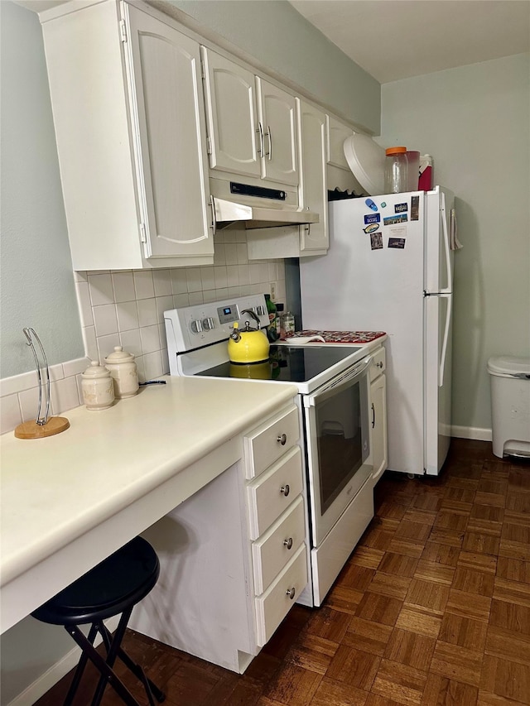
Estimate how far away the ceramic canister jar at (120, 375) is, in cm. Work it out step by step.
Opposite edges: (115, 347), (132, 396)
True size ≈ 17.8 cm
Size in pixels = √((132 - 115)² + (396 - 347)²) = 52 px
Focal length ≈ 510 px
Depth = focal length × true size / size in pixels = 510 × 17.8 / 52 = 174.6 cm
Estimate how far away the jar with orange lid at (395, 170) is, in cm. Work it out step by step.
Opposite edges: (396, 146), (396, 193)
True size ≈ 25.8 cm
Size in pixels = 193 - 146 = 47 px
Depth = focal length × true size / size in pixels = 510 × 25.8 / 47 = 280.0 cm
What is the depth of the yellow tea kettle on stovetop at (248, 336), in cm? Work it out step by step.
Opposite edges: (248, 309), (248, 364)
True size ≈ 23.6 cm
Size in pixels = 364 - 309 = 55 px
Depth = focal length × true size / size in pixels = 510 × 23.6 / 55 = 218.8 cm
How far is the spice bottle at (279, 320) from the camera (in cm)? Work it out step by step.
Opposite edges: (279, 303), (279, 337)
True size ≈ 18.8 cm
Size in pixels = 337 - 303 = 34 px
Depth = focal length × true size / size in pixels = 510 × 18.8 / 34 = 282.0 cm
